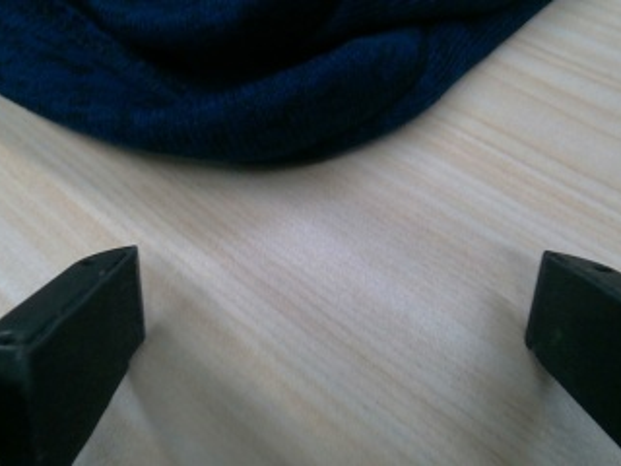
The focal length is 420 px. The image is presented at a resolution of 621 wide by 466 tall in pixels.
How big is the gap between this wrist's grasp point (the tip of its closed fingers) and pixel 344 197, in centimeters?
1.8

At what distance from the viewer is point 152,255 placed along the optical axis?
110 mm

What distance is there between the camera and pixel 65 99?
12.5 cm

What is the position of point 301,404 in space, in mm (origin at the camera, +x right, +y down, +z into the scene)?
(-2, 39, 96)

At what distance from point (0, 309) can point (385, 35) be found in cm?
12.8

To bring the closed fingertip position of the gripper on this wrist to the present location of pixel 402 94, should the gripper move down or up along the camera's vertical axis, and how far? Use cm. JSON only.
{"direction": "up", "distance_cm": 4.8}

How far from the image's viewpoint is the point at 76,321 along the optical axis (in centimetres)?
6.2

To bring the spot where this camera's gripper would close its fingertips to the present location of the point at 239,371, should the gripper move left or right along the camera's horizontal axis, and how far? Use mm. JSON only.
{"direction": "left", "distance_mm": 21}

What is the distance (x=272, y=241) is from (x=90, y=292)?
0.174ft

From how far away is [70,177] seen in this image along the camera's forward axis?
12.0 cm

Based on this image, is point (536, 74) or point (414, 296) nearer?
point (414, 296)

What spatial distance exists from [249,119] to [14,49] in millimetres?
87

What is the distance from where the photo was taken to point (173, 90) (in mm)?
124

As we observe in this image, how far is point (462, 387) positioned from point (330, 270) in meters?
0.041

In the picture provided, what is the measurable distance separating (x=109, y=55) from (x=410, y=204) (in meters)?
0.103

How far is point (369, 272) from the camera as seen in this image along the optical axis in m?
0.109

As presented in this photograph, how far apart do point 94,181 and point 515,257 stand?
0.118m

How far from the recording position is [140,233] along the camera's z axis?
0.113 metres

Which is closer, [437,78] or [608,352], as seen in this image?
[608,352]

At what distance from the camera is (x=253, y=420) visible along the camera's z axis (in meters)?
0.094

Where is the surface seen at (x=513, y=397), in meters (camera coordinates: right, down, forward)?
(0.046, 0.037, 0.098)

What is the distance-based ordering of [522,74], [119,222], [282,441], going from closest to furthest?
[282,441] → [119,222] → [522,74]

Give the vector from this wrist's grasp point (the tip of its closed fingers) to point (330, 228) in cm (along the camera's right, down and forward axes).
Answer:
(0.1, -0.8, 0.2)

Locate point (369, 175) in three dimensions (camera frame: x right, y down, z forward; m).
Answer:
(0.017, -0.016, 0.122)

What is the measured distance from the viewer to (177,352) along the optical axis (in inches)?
3.93

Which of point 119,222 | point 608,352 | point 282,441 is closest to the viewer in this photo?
point 608,352

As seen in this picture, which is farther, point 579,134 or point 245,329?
point 579,134
